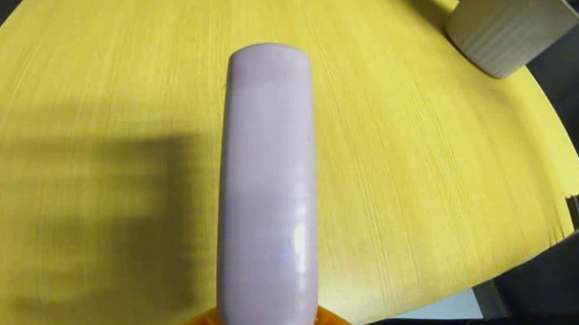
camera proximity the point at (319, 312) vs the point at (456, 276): The point at (319, 312).
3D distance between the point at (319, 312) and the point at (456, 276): 209 millimetres.
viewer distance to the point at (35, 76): 220 millimetres.
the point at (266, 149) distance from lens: 116 millimetres.
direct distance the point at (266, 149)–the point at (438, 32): 545 millimetres.
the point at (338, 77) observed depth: 334 millimetres.
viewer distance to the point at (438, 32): 490 millimetres.
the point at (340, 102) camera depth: 314 millimetres.
